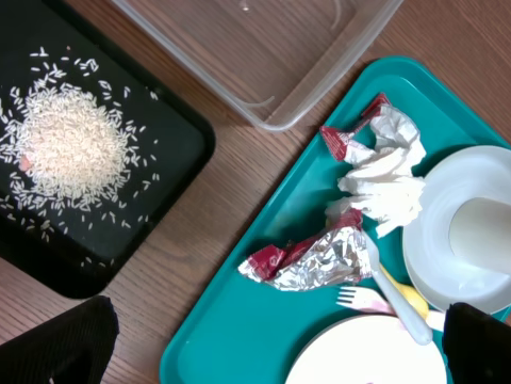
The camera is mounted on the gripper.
From the camera's view, which side of the gripper, right or left, is the same side the yellow spoon near (x=409, y=292) is on? Return JSON. -> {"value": "right"}
Would a small pan to the left move the plate near (x=484, y=171) closer to the edge of the picture? Return JSON. -> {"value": "yes"}
Suppose a toy car drives from the plate near (x=484, y=171) straight to the photo's left side. Does it have to cross the middle of the photo? Return JSON. -> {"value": "yes"}
From the camera's point of view, which way should the gripper move to get away from the yellow spoon near (x=409, y=292), right or left? Return JSON. -> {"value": "left"}
